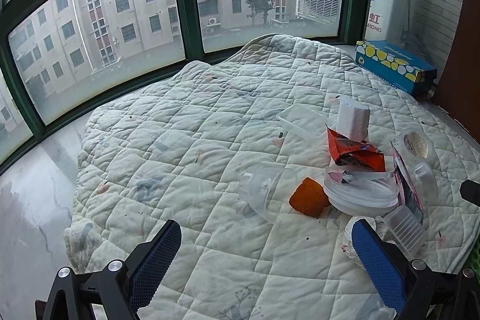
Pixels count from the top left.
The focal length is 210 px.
Query: How wide does the orange peel measure in m? Digits only.
Result: 0.042
Query: i need the depth for the quilted white mat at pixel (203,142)
Give it in m. Digits only.
Result: 0.340
